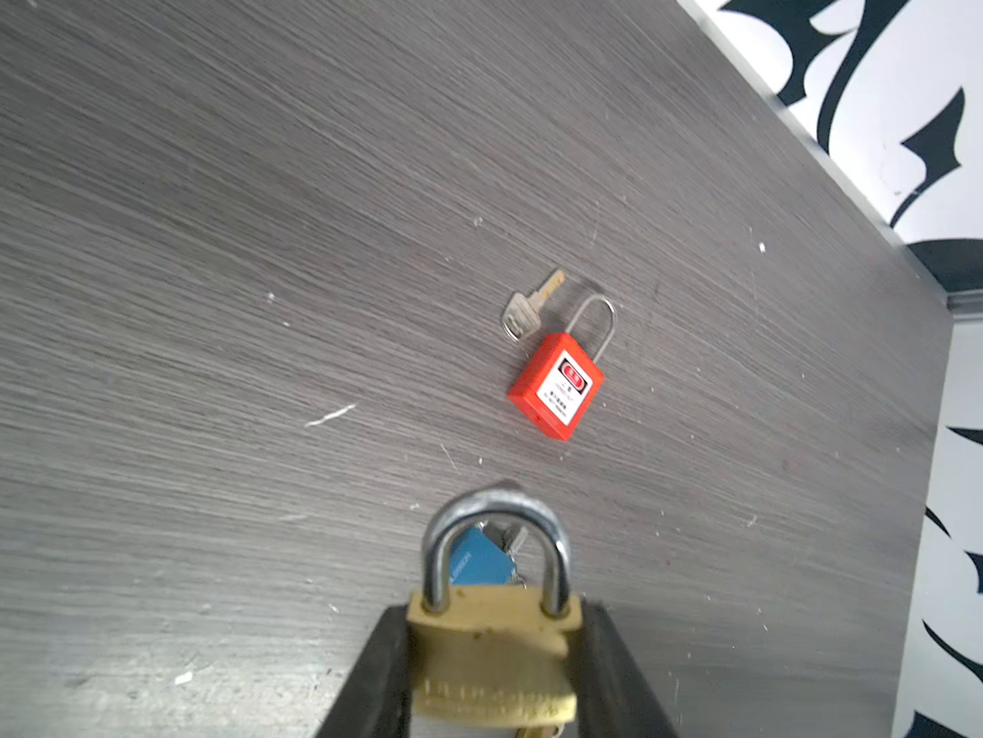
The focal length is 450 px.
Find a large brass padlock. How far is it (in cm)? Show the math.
Location: (489, 635)
Opposite edges: (488, 727), (501, 488)
Size in the image = √((501 − 488)² + (727 − 488)²) = 239 px
Actual size ≈ 4.8 cm
Distance from the camera = focal length × actual size ÷ size in the image = 450 × 4.8 ÷ 239 = 9.0 cm
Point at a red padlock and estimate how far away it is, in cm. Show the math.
Location: (556, 387)
Opposite edges: (541, 342), (601, 383)
Size in the image = √((601 − 541)² + (383 − 342)²) = 73 px
Actual size ≈ 4.3 cm
Distance from the camera = focal length × actual size ÷ size in the image = 450 × 4.3 ÷ 73 = 26.5 cm
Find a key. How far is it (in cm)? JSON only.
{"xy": [520, 320], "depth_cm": 26.2}
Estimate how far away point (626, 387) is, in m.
0.305
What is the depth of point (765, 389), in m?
0.379
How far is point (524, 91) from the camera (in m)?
0.264
